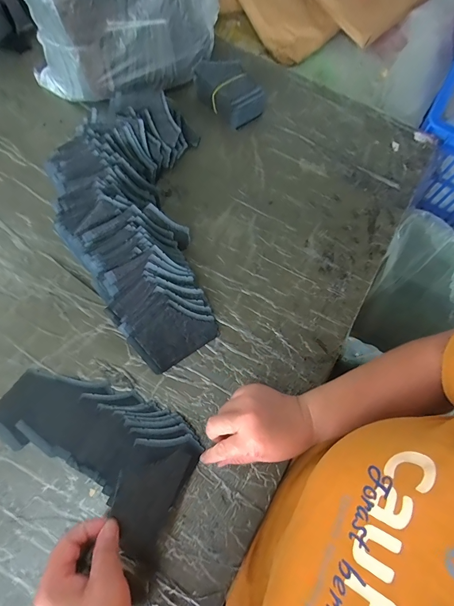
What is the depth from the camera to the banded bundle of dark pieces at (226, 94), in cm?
54.0
